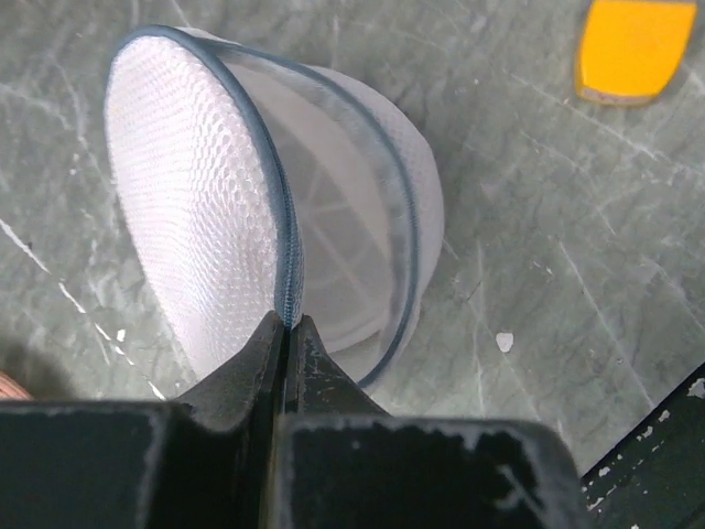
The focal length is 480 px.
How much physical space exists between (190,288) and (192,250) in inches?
0.72

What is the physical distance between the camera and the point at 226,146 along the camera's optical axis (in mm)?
151

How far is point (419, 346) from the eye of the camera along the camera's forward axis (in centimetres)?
27.0

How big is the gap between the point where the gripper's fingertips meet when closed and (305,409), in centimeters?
7.2

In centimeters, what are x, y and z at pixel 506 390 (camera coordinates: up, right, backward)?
(-6.7, 8.1, -25.9)

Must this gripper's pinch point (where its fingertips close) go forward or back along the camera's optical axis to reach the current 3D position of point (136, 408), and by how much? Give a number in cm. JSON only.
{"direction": "back", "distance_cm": 11.5}

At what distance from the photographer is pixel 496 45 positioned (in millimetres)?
263

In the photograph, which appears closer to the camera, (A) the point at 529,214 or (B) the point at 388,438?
(B) the point at 388,438

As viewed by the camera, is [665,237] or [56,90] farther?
[56,90]

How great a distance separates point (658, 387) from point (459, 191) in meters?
0.138

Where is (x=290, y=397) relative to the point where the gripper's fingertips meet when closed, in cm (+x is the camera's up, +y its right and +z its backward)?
(-0.5, 0.8, 6.5)

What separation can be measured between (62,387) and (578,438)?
330mm

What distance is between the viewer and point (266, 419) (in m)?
0.075

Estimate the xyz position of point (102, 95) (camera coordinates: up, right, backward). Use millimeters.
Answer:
(118, -174, -316)

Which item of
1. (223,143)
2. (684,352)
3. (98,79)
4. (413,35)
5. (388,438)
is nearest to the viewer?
(388,438)

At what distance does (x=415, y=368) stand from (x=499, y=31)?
0.189 meters

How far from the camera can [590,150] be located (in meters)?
0.252

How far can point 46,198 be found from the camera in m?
0.326

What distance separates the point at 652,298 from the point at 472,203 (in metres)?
0.099

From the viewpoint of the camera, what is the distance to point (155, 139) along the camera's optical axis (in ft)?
0.589

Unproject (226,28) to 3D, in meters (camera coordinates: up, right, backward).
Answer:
(0.151, -0.081, -0.297)

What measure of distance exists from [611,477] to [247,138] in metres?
0.241

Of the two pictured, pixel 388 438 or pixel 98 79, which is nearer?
pixel 388 438

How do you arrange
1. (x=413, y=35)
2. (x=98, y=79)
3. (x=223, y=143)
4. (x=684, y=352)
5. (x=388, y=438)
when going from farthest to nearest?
(x=98, y=79) → (x=413, y=35) → (x=684, y=352) → (x=223, y=143) → (x=388, y=438)

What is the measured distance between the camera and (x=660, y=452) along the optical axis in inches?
9.58

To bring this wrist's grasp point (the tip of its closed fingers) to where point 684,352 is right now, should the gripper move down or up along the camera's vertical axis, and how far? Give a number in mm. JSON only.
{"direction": "down", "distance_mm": 24}

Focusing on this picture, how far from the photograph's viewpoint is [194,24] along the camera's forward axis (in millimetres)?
301
